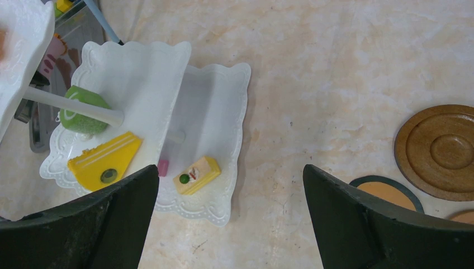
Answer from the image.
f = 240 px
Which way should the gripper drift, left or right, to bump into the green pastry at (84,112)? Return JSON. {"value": "left"}
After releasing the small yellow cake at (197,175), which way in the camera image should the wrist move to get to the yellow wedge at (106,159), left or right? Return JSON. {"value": "left"}
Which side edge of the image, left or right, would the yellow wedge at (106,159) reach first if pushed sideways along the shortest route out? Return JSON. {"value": "left"}
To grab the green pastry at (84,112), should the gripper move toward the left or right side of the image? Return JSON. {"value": "left"}
